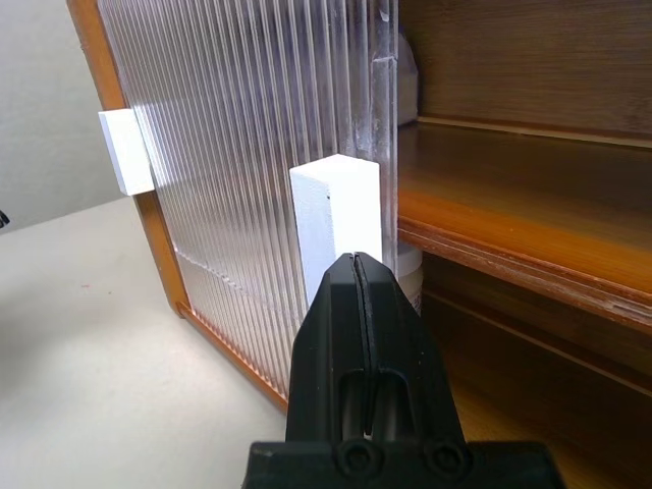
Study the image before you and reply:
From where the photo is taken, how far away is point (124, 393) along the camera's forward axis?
328 mm

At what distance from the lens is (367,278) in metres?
0.09

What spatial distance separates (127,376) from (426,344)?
0.35m

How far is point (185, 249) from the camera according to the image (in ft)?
0.90

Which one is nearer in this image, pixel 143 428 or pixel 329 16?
pixel 329 16

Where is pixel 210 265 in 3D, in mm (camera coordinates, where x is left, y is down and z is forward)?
(69, 14, 254)

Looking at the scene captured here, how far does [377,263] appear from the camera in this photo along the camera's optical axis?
100 mm

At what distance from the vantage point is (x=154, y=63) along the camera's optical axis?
0.21 meters

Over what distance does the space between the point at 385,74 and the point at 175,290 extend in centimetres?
30.9

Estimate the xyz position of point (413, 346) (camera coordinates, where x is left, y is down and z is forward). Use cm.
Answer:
(-1.7, 1.9, 7.2)

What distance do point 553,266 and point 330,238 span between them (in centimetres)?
7.6

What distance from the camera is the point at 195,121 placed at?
0.670ft

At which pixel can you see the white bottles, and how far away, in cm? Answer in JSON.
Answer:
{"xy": [406, 86], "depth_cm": 30.2}

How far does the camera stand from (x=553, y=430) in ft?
0.80

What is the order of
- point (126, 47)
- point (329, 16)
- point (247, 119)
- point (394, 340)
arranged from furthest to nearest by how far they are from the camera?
1. point (126, 47)
2. point (247, 119)
3. point (329, 16)
4. point (394, 340)

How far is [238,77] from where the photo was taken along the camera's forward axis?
159 mm

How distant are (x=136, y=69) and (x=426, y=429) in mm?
260

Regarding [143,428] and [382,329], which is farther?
[143,428]
